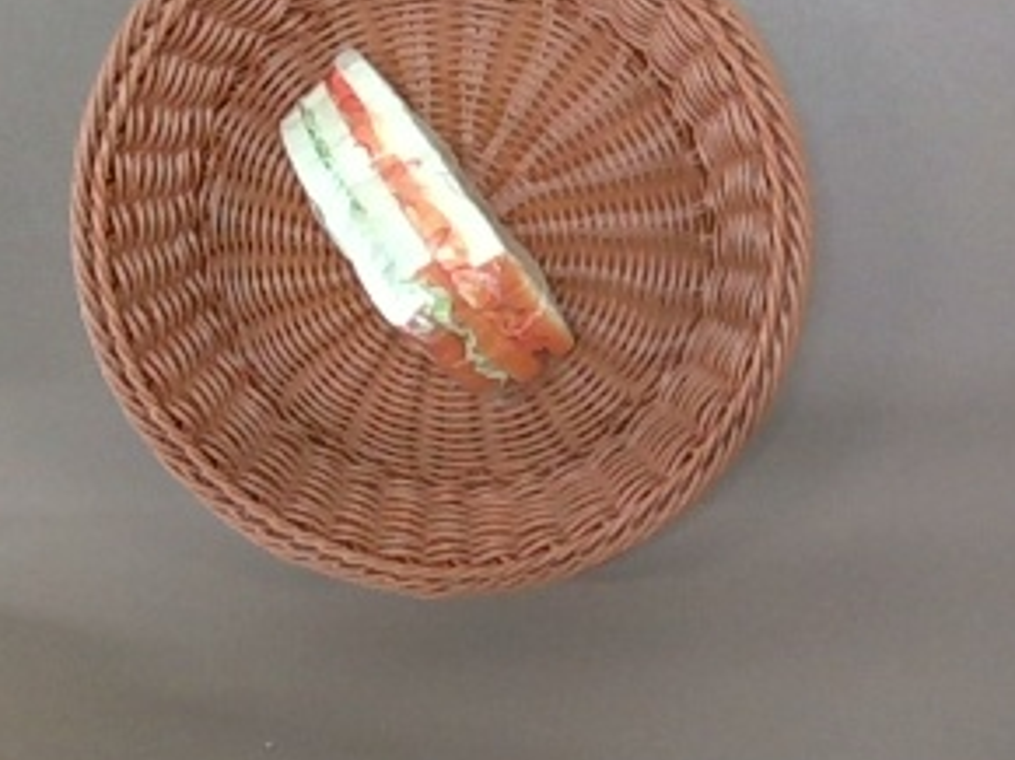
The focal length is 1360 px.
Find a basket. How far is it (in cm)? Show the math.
Position in the image: (596, 82)
Edge pixels: (75, 225), (806, 225)
Apparent span = 806 - 75 = 731 px
Physical span ≈ 29.0 cm
Distance = focal length * physical span / apparent span = 1360 * 29.0 / 731 = 54.0 cm
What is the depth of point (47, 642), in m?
0.632
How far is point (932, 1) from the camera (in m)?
0.574
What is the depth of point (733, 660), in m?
0.633
